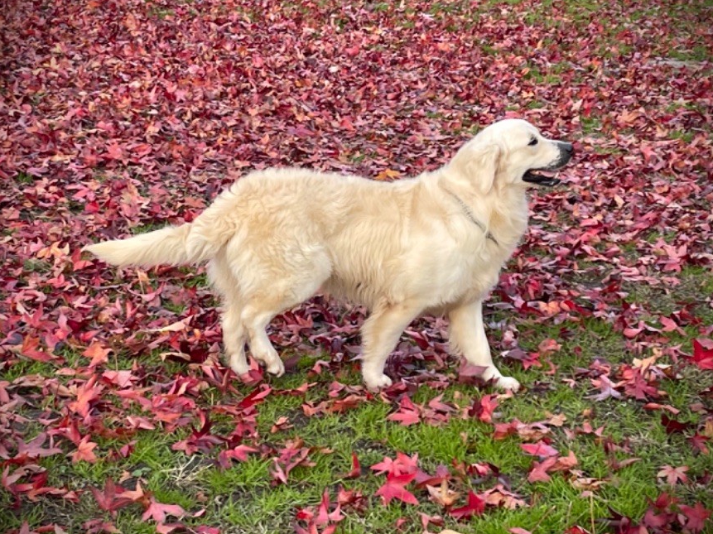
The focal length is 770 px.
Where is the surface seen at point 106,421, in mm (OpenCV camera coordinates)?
(-1409, 872, 4362)

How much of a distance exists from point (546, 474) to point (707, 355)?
1772 millimetres

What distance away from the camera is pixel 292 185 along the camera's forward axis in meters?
4.83

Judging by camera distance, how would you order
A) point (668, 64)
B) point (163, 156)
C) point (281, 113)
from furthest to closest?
point (668, 64) → point (281, 113) → point (163, 156)

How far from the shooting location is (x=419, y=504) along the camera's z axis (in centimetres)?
383

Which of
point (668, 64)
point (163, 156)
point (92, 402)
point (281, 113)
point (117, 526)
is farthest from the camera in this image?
point (668, 64)

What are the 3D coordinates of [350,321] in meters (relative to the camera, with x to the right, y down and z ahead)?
(-0.04, 0.41, 5.83)

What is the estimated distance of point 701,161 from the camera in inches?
351

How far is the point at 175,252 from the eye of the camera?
462 cm

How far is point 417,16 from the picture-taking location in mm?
16086

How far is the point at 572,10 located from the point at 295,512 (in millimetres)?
15460

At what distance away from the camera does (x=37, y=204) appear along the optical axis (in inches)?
289

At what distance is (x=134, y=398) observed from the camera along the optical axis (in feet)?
14.8

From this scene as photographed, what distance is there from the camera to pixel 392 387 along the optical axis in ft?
15.7

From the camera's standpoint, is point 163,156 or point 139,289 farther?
point 163,156

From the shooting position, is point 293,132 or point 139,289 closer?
point 139,289

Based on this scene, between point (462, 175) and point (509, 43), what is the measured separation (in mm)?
10295

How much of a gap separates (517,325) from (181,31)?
10478 millimetres

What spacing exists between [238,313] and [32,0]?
12838 millimetres

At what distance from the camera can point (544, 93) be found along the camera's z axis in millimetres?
11754

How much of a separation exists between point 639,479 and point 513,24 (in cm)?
1324

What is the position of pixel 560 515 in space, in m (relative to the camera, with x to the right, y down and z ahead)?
(0.97, 1.19, 3.72)
